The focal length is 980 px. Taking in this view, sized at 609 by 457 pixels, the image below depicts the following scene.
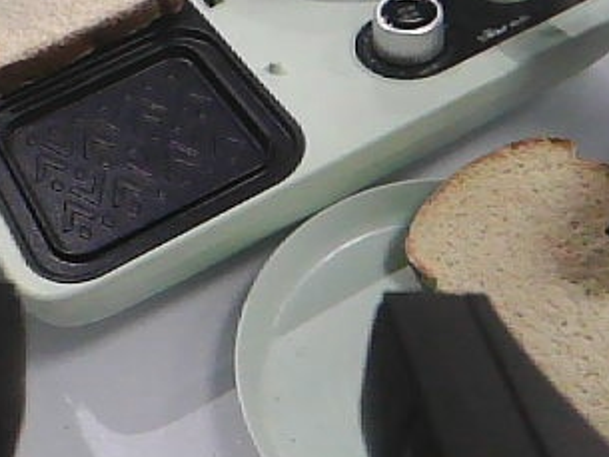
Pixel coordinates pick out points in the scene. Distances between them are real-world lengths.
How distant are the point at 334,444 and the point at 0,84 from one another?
233mm

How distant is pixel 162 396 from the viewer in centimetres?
43.9

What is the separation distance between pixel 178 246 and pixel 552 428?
1.088 feet

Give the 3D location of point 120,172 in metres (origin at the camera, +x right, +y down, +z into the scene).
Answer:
(-0.084, -0.025, 0.445)

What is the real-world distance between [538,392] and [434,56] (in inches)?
15.08

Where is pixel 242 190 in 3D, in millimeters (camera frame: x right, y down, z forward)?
(-27, -16, 428)

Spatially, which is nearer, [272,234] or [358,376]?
[358,376]

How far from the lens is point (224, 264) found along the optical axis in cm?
47.7

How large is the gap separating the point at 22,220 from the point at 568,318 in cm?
23.5

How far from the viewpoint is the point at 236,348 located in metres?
0.421

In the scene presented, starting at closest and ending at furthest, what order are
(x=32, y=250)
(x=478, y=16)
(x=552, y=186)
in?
(x=32, y=250)
(x=552, y=186)
(x=478, y=16)

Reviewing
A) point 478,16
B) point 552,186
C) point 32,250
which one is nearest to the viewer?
point 32,250

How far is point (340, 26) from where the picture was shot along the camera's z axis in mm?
487

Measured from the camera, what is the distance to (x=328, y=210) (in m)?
0.461

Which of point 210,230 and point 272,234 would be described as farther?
point 272,234

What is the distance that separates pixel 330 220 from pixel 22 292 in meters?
0.145

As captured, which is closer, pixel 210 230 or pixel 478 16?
pixel 210 230

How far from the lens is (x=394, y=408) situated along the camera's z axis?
10.5cm

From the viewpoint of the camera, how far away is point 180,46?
0.489 meters

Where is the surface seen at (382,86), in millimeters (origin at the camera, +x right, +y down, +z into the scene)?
(36, -66, 460)

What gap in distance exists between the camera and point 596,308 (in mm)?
419

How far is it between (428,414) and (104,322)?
0.384 meters

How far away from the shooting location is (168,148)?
17.81 inches
